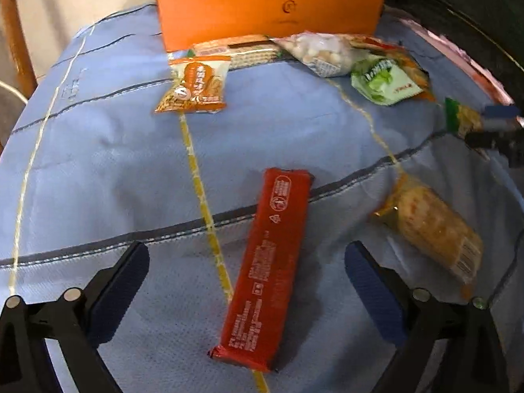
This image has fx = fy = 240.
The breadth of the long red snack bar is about 1.0 inches.
